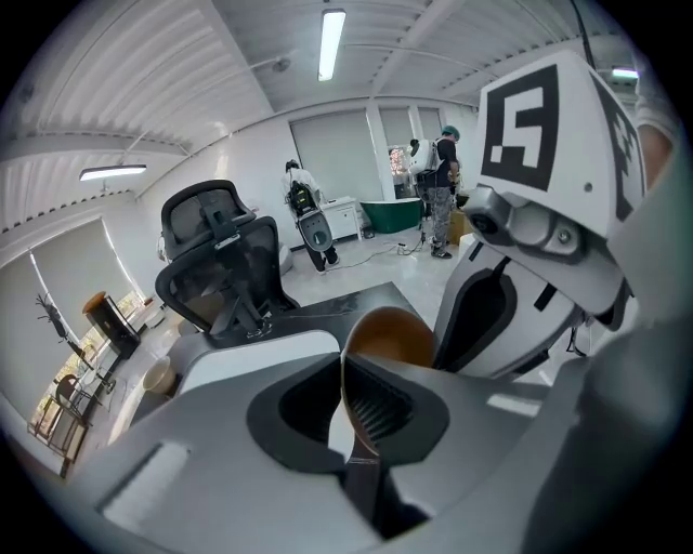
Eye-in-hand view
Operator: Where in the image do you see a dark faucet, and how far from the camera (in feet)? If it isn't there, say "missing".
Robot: missing
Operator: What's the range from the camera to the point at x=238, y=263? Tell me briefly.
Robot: The scene depth at the point at x=238, y=263 is 1.8 ft.
